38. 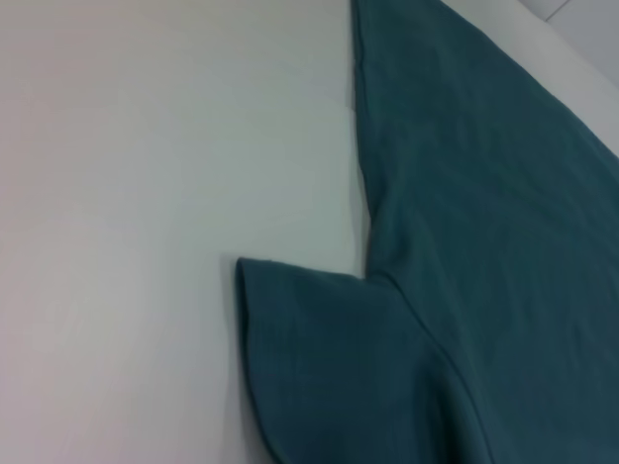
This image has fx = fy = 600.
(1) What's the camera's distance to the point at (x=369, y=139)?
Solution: About 363 mm
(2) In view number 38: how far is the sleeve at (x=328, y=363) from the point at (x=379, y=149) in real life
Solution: About 166 mm
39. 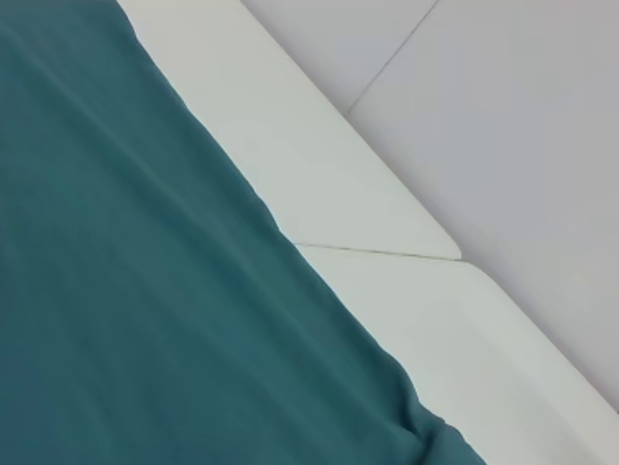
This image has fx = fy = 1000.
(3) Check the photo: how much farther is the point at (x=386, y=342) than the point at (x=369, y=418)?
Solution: About 115 mm
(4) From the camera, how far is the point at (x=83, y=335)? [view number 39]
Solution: About 422 mm
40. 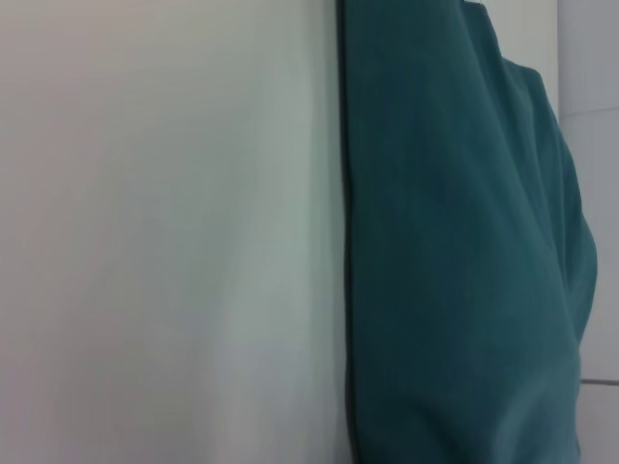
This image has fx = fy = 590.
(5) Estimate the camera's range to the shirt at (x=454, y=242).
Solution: About 192 mm
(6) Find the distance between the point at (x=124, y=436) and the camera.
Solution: About 111 mm
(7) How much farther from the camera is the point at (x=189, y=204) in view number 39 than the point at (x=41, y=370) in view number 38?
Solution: 424 mm
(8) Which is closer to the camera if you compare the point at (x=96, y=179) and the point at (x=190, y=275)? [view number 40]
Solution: The point at (x=96, y=179)
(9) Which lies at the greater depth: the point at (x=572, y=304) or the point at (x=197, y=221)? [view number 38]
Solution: The point at (x=572, y=304)
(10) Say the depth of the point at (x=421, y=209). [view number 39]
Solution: About 920 mm
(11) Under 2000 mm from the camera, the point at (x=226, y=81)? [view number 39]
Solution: Yes
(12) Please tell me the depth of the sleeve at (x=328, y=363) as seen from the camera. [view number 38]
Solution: About 233 mm
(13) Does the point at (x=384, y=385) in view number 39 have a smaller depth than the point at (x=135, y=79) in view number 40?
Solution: No
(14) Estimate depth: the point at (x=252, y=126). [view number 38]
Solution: About 295 mm
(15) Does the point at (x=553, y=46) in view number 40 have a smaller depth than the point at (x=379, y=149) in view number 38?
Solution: No
